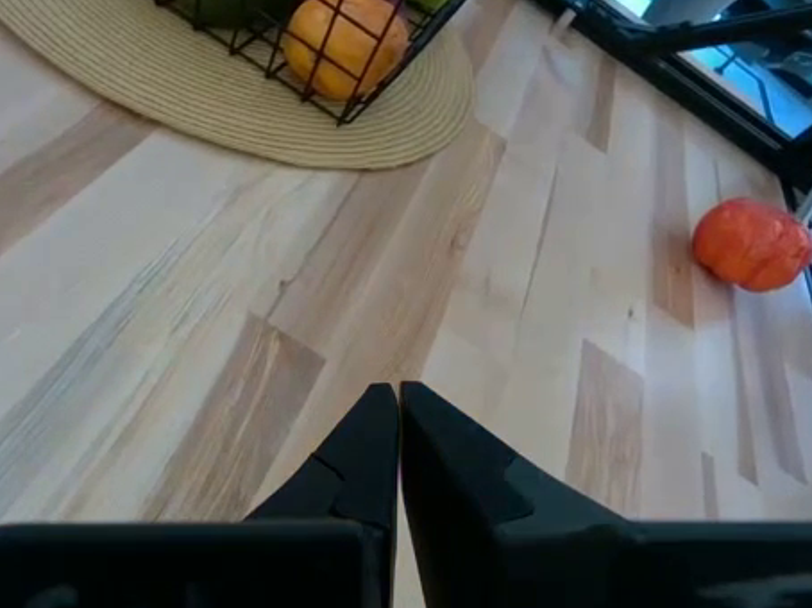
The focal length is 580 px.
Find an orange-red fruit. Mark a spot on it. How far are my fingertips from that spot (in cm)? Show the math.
Where the fingertips would meet: pixel (395, 409), depth ~ 11.0 cm
Orange-red fruit: pixel (752, 240), depth ~ 42.4 cm
Forward = object depth - fingertip depth = 42.4 - 11.0 = 31.4 cm
Right of the fingertips ~ 29.3 cm
Down from the fingertips ~ -6.9 cm
Distance = sqrt(forward**2 + right**2 + down**2) = sqrt(31.4**2 + 29.3**2 + (-6.9)**2) = 43.5 cm
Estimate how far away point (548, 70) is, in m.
0.54
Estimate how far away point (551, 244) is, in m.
0.39
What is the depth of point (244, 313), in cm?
25.7
